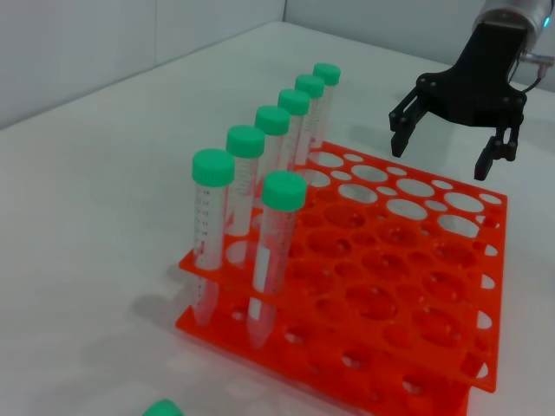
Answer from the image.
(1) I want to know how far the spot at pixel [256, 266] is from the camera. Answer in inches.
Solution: Looks like 10.7 in.
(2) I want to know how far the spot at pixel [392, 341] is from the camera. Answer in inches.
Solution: Looks like 10.4 in.
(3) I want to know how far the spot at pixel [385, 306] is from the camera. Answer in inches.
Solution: Looks like 11.3 in.
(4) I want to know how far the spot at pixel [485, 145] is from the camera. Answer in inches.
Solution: Looks like 24.1 in.
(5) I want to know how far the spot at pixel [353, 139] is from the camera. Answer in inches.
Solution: Looks like 22.5 in.
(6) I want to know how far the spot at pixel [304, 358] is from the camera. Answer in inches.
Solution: Looks like 11.7 in.
